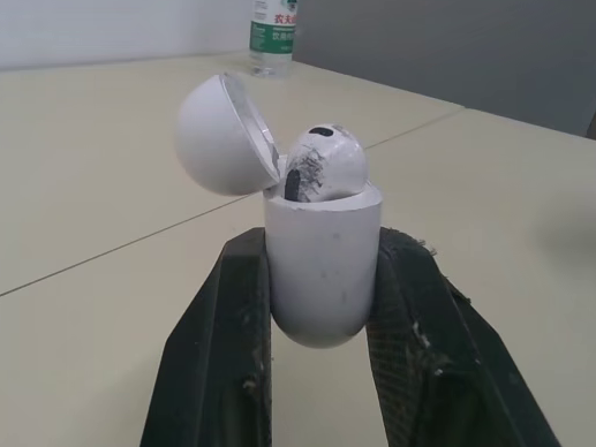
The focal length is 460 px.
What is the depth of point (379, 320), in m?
0.075
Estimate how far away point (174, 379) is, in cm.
6.0
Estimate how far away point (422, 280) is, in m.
0.069
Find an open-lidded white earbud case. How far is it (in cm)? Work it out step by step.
Location: (322, 204)
Edge pixels: (223, 74), (367, 317)
Apparent size = √((367 − 223)² + (317 − 74)²) = 282 px
Physical size ≈ 4.7 cm
Depth = focal length × physical size ÷ apparent size = 460 × 4.7 ÷ 282 = 7.7 cm
